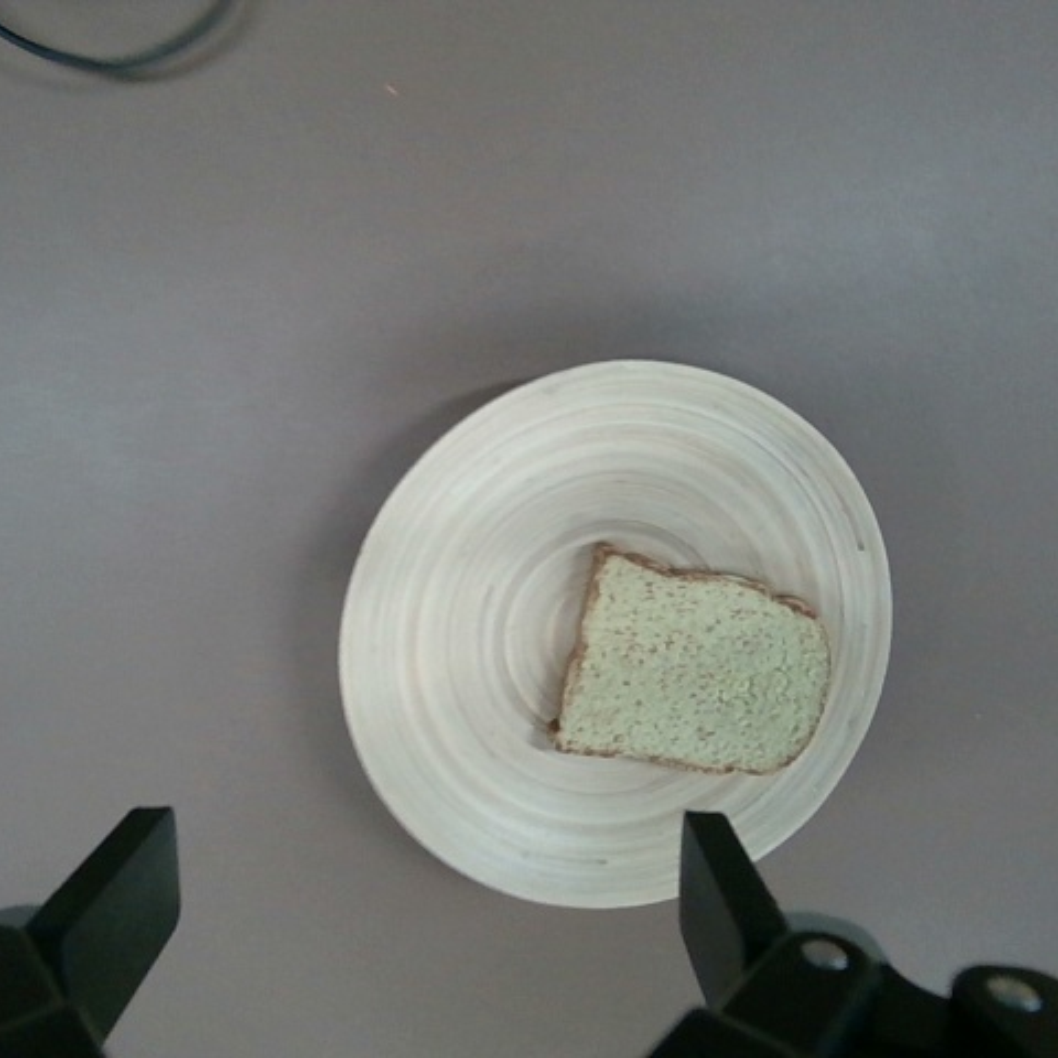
Width across the plate, please. In centimetres, please. 30.1 cm
